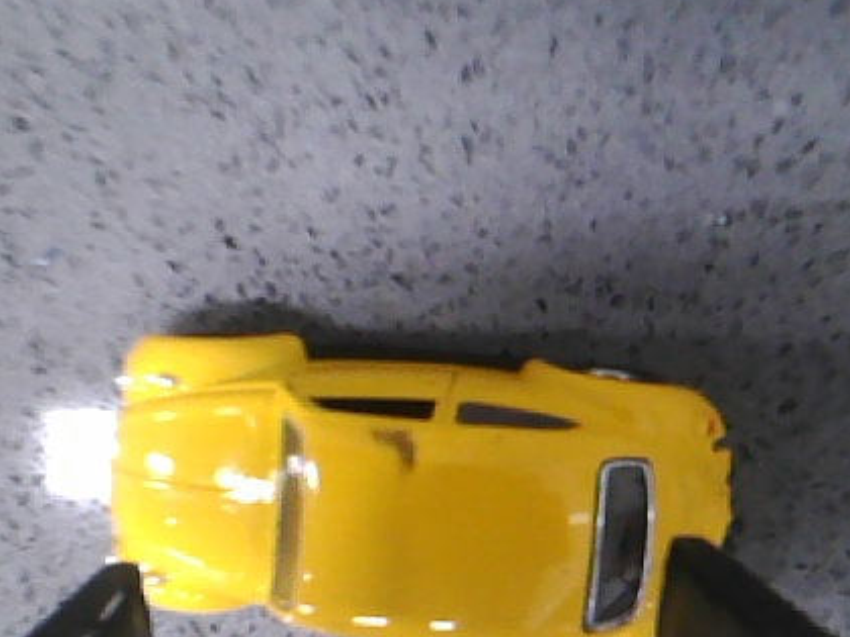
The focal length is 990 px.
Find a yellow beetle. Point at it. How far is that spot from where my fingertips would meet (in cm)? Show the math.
Where the fingertips would meet: at (422, 628), depth ≈ 11.7 cm
Yellow beetle: at (440, 508), depth ≈ 14.6 cm
Ahead = object depth - fingertip depth = 14.6 - 11.7 = 2.9 cm
Right of the fingertips ≈ 0.3 cm
Down from the fingertips ≈ -0.9 cm
Straight-line distance = √(ahead² + right² + down²) = √(2.9² + 0.3² + (-0.9)²) = 3.1 cm
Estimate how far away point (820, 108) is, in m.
0.170
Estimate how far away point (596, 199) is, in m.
0.175
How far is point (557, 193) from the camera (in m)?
0.176
